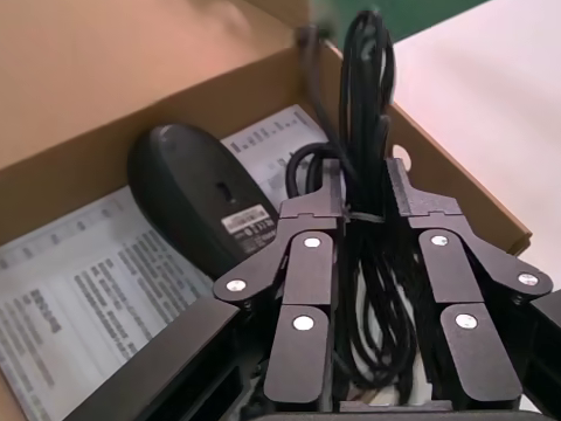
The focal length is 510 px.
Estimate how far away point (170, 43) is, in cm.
29.7
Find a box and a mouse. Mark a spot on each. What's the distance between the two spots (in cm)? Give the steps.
Box: pixel (32, 55), depth ≈ 27.5 cm
Mouse: pixel (189, 190), depth ≈ 24.8 cm
Difference in the image plane ≈ 11.8 cm
Depth difference = 27.5 - 24.8 = 2.7 cm
Straight-line distance = √(difference in the image plane² + depth difference²) = √(11.8² + 2.7²) = 12.1 cm
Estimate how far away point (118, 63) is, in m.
0.281
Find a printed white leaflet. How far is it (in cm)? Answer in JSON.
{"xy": [66, 302], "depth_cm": 24.6}
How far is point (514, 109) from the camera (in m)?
0.399
